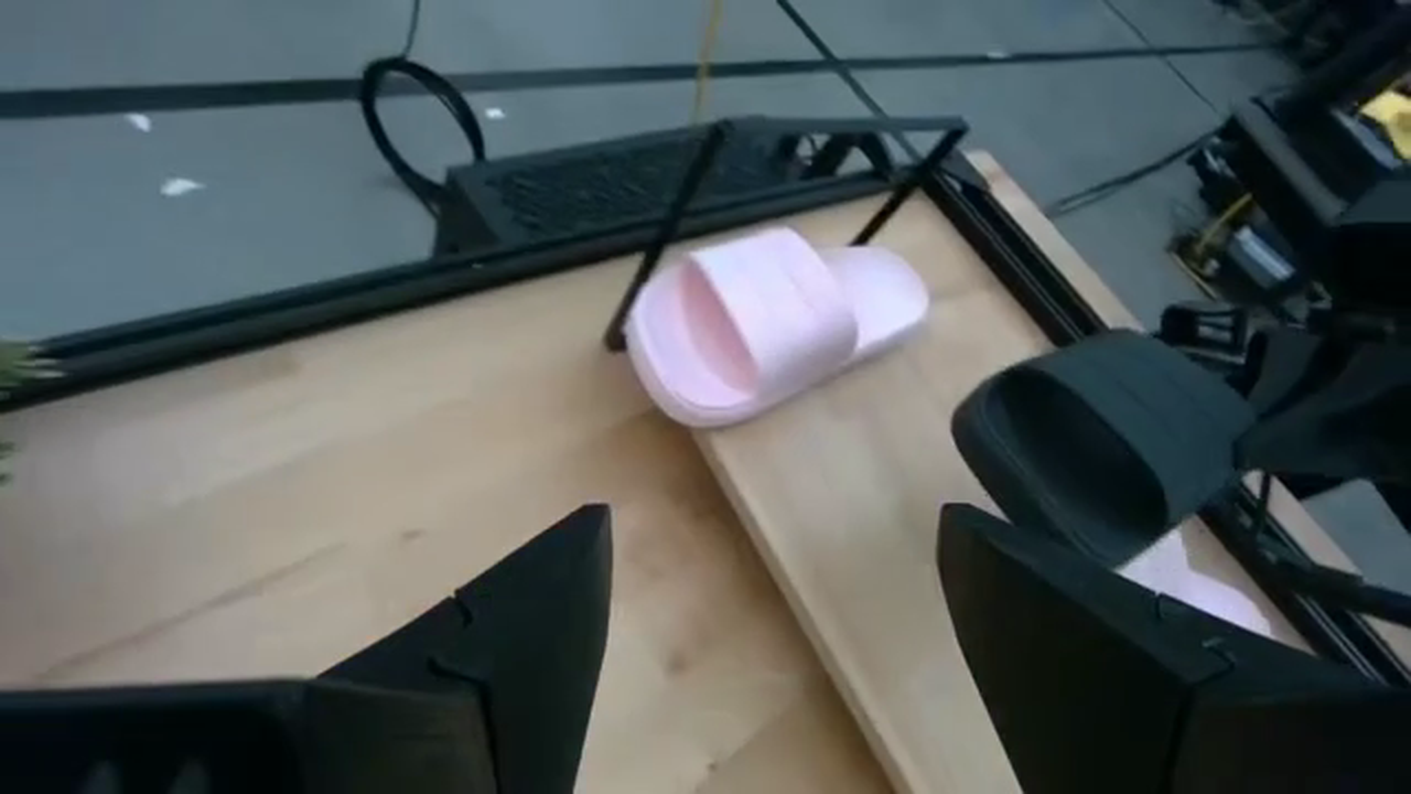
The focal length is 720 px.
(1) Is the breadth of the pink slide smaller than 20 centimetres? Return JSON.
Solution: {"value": true}
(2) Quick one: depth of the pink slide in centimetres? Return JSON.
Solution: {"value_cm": 38.4}
